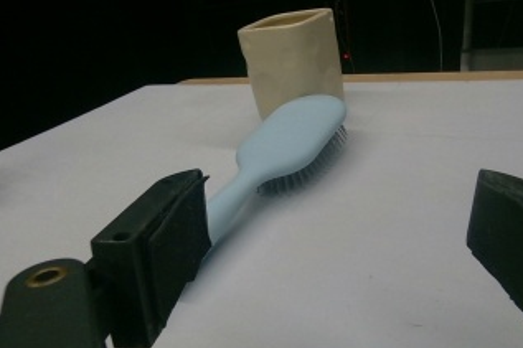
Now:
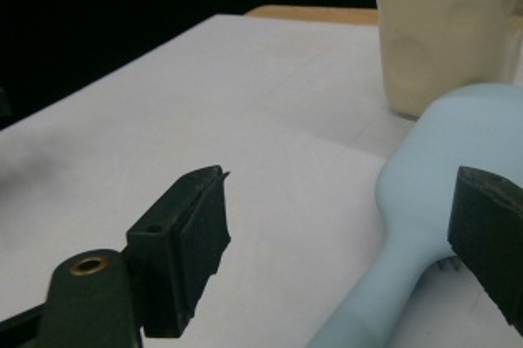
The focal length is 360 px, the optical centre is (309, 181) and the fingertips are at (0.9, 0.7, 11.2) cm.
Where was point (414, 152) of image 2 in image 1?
[261, 133]
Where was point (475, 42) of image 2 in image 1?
[298, 71]
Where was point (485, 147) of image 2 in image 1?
[297, 123]
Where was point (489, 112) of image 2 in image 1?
[303, 107]
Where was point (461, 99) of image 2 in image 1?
[291, 104]
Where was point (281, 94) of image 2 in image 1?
[192, 128]
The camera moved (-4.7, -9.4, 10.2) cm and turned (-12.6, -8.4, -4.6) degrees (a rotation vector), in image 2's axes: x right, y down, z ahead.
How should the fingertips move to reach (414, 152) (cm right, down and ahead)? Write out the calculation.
Same point in image 1: (261, 133)
Lens distortion: small
Corrected for the turn = (261, 133) rotated by (12.6, 8.4, 4.6) degrees = (321, 47)
Disparity in y = 47 − 152 = -105 px
Pixels from centre = 47 − 181 = -134 px
Depth = (focal length × move down − pixels from centre × move ahead) / disparity = (360 × (-9.4) − (-134) × 10.2) / (-105) = (-3384 − (-1366.8)) / (-105) = -2017.2 / (-105) = 19.2 cm
Right of the camera = (x − centre x) × depth / focal length = (414 − 309) × 19.2 / 360 = 5.6 cm
Down from the camera = (y − centre y) × depth / focal length = (152 − 181) × 19.2 / 360 = -1.5 cm
Offset = (right, down, depth) − fingertips = (5.6, -1.5, 19.2) − (0.9, 0.7, 11.2) = (4.7, -2.2, 8.0) cm
Would the fingertips close on that exact spot? no
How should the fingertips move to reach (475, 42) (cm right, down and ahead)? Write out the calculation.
Same point in image 1: (298, 71)
Lens distortion: small
Corrected for the turn = (298, 71) rotated by (12.6, 8.4, 4.6) degrees = (366, -23)
Disparity in x = 366 − 475 = -109 px
Pixels from centre = 366 − 309 = 57 px
Depth = (focal length × move right − pixels from centre × move ahead) / disparity = (360 × (-4.7) − 57 × 10.2) / (-109) = (-1692 − 581.4) / (-109) = -2273.4 / (-109) = 20.9 cm
Right of the camera = (x − centre x) × depth / focal length = (475 − 309) × 20.9 / 360 = 9.6 cm
Down from the camera = (y − centre y) × depth / focal length = (42 − 181) × 20.9 / 360 = -8.1 cm
Offset = (right, down, depth) − fingertips = (9.6, -8.1, 20.9) − (0.9, 0.7, 11.2) = (8.7, -8.8, 9.7) cm
Would the fingertips close on that exact spot? no
